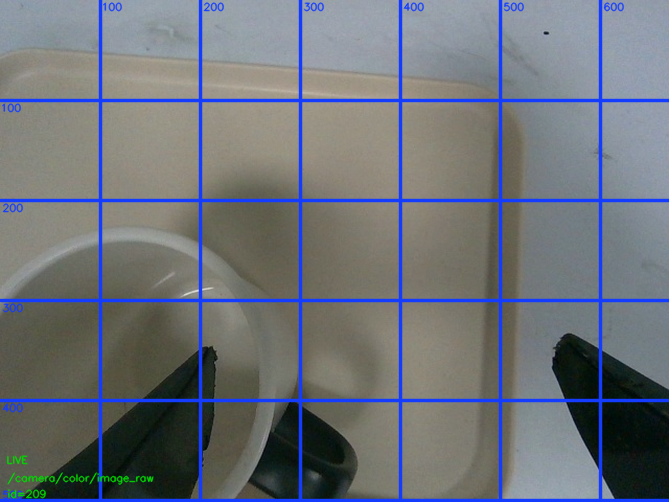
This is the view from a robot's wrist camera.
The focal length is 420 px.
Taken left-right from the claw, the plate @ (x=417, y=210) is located 3 cm to the right.
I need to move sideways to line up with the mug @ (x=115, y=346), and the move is 11 cm to the left.
